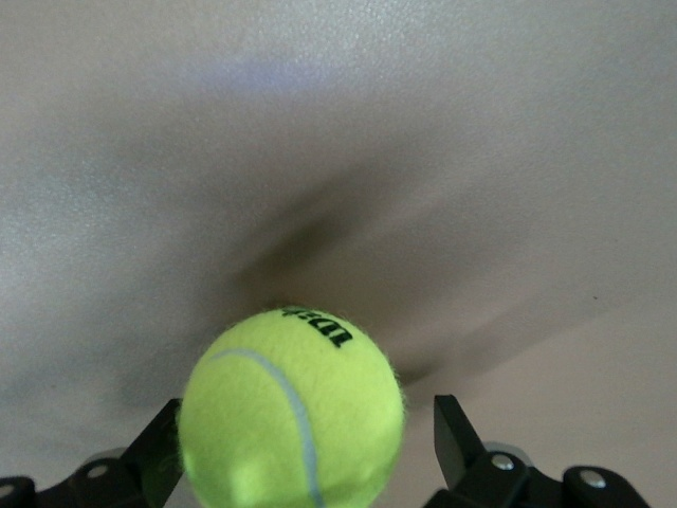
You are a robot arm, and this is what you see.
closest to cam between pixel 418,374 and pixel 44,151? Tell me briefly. Pixel 44,151 is closest.
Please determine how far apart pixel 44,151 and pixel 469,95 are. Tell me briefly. The distance is about 13.1 cm.
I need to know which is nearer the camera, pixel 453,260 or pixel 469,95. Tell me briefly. The nearer one is pixel 469,95.
